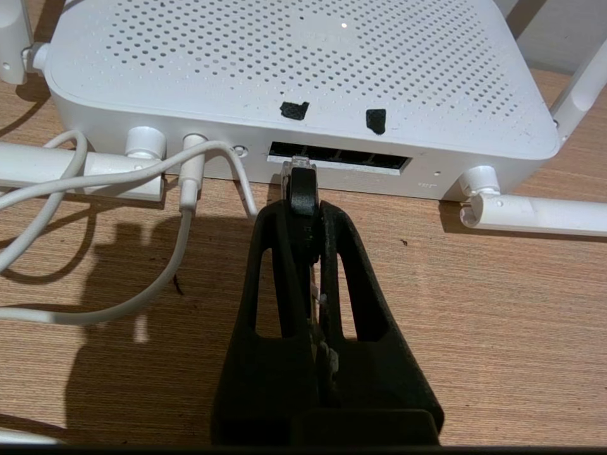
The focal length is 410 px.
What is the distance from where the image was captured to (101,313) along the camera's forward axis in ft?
0.410

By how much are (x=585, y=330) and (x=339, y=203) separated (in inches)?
4.43

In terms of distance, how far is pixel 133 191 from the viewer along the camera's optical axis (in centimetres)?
13.9

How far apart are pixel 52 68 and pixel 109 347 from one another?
0.101 metres

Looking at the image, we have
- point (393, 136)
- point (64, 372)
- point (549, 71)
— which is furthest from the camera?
point (549, 71)

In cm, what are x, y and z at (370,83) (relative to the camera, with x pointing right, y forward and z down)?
(2.7, 17.4, -5.9)

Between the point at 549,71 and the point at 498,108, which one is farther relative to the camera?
the point at 549,71

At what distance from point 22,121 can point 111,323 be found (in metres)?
0.103

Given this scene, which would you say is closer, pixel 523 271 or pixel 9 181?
pixel 9 181

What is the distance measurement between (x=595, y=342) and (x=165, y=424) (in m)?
0.169

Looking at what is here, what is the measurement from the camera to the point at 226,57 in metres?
0.162

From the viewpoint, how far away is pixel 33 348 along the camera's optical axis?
0.127 metres

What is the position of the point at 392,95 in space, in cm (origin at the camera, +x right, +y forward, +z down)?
(3.6, 17.4, -5.3)

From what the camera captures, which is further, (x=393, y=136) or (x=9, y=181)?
(x=393, y=136)

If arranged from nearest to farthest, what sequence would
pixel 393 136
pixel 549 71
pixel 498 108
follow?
pixel 393 136
pixel 498 108
pixel 549 71

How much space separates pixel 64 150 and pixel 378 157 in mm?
122

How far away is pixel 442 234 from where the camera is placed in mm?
190

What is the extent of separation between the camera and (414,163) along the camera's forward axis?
176 millimetres

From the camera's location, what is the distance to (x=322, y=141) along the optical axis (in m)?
0.161

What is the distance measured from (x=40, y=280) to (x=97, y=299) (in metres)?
0.022

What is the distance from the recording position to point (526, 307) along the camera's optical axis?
17.8 centimetres

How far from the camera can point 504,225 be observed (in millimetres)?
171

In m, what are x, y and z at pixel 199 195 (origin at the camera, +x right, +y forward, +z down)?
(-0.044, 0.173, -0.013)
